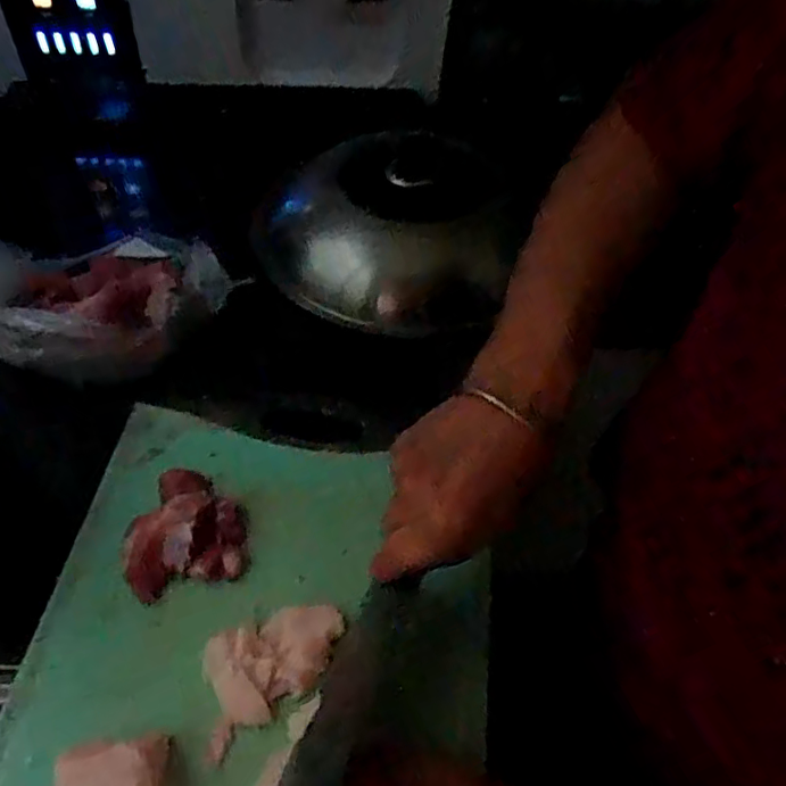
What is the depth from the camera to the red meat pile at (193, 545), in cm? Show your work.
Edges: (161, 474), (160, 597)
Physical size across the view: about 8.8 cm
Apparent size = sqrt((161 - 160)^2 + (597 - 474)^2) = 123 px
Focal length: about 650 px
Distance = focal length * physical size / apparent size = 650 * 8.8 / 123 = 46.5 cm
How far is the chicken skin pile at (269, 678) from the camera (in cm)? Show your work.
Edges: (210, 735), (345, 625)
Physical size across the view: about 11.2 cm
Apparent size = sqrt((345 - 210)^2 + (735 - 625)^2) = 174 px
Distance = focal length * physical size / apparent size = 650 * 11.2 / 174 = 41.8 cm
